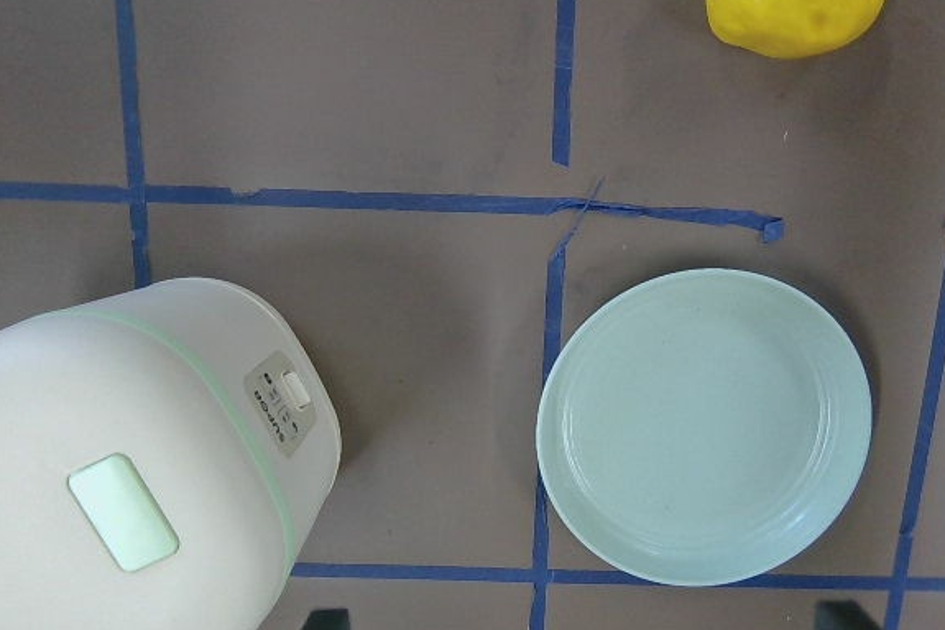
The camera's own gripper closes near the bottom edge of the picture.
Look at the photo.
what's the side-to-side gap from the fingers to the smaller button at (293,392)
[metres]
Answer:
0.129 metres to the left
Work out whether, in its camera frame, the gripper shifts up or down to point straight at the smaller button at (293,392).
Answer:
up
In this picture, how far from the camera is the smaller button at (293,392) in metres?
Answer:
0.387 metres
